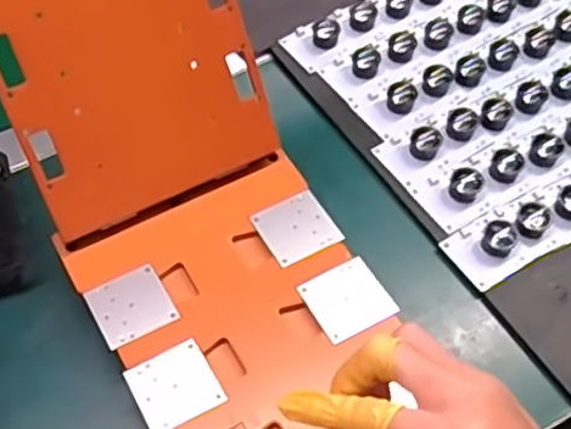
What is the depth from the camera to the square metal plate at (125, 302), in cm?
47.7
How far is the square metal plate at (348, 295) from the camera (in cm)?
46.8
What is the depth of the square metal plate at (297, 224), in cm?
50.4
